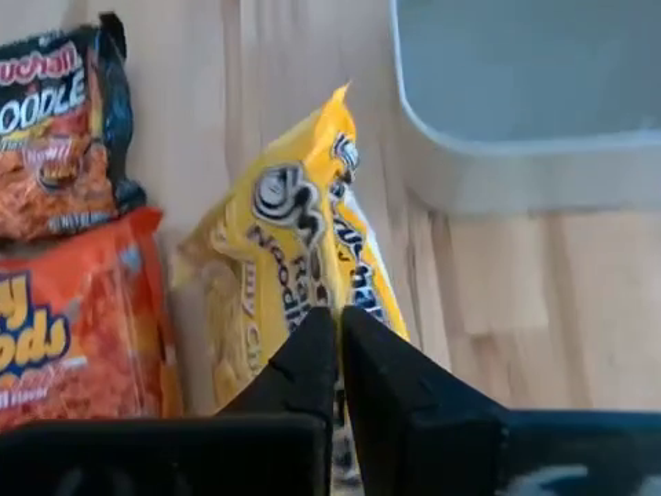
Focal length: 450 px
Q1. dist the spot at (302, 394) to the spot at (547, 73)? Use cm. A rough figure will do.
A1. 23 cm.

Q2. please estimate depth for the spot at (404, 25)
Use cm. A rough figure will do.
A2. 25 cm.

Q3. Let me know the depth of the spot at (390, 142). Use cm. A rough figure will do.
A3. 23 cm.

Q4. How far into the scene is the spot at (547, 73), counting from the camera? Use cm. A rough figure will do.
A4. 23 cm.

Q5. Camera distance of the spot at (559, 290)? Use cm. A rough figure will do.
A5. 20 cm.

